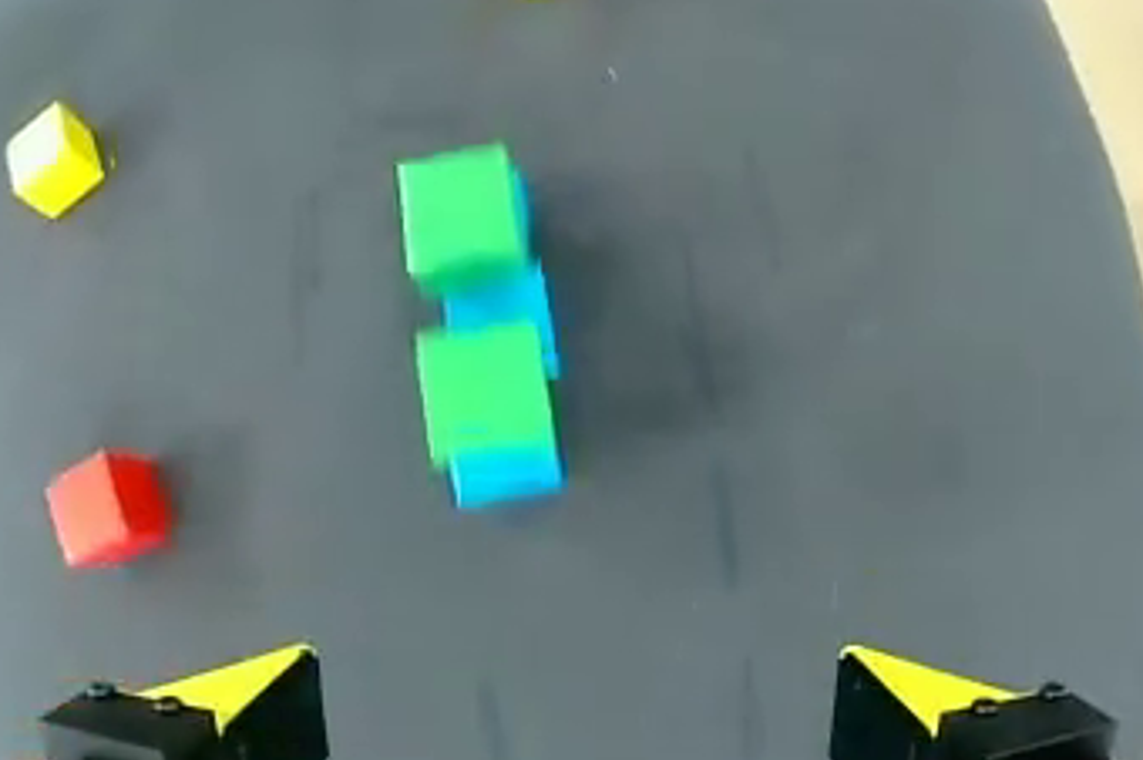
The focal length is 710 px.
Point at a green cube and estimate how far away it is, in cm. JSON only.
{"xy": [482, 374], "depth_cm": 16.7}
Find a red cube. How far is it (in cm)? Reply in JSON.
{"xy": [105, 499], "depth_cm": 18.6}
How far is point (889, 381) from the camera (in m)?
0.23
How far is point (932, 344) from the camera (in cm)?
23.2
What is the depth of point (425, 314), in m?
0.23
